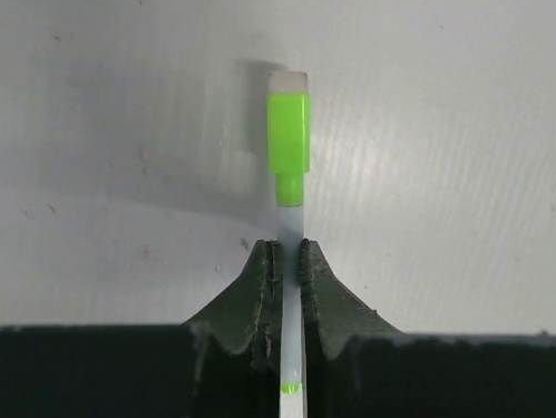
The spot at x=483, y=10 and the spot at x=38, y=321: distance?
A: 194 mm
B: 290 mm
A
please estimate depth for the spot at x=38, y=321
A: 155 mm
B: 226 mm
A
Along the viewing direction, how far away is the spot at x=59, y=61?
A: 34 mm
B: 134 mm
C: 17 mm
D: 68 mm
B
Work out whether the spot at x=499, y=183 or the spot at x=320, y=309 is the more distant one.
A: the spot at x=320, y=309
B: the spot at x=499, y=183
B
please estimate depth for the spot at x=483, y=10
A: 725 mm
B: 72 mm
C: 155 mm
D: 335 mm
C
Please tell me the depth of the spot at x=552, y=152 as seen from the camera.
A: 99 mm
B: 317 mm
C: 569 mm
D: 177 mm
D
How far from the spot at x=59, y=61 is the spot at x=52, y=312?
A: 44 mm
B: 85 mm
B
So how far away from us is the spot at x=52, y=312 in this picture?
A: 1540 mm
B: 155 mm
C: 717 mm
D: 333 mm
B
